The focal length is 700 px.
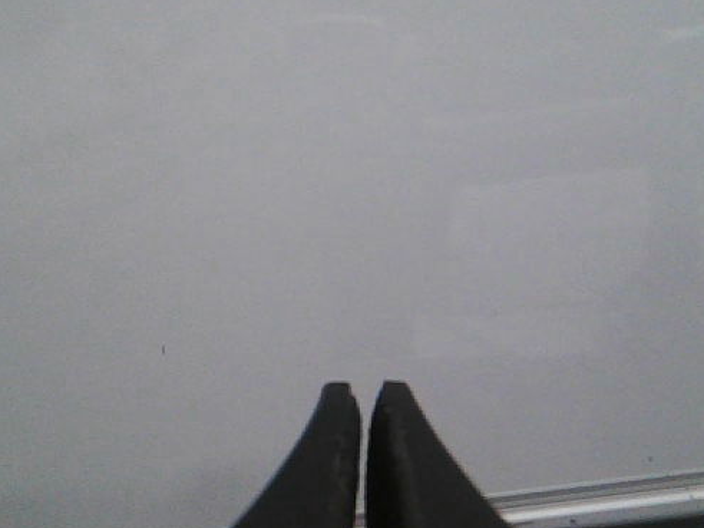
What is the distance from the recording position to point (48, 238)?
259mm

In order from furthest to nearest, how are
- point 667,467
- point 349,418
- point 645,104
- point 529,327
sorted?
point 667,467, point 529,327, point 645,104, point 349,418

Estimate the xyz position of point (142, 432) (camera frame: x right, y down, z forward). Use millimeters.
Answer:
(-83, 67, 288)

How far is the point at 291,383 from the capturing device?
0.281 metres

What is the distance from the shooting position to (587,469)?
29.4 centimetres

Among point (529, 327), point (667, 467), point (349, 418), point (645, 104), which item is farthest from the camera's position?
point (667, 467)

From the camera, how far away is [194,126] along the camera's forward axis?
0.247 meters

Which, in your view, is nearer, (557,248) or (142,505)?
(557,248)

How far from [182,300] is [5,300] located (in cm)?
6.5

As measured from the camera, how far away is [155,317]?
10.69 inches

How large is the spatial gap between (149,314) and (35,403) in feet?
0.196

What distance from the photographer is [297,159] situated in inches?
9.89

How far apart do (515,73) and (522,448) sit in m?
0.149

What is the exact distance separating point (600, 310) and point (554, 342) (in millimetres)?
21

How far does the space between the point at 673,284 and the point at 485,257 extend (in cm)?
7.2

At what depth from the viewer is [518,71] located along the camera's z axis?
0.242 meters

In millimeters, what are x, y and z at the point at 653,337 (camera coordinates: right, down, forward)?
(116, 28, 274)

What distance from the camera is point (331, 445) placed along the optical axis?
9.1cm

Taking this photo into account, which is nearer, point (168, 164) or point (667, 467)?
point (168, 164)

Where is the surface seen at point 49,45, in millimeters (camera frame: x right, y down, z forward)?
(-101, -73, 237)

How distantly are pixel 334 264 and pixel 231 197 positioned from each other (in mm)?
45

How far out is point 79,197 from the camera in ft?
0.833

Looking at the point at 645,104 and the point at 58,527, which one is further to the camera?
the point at 58,527
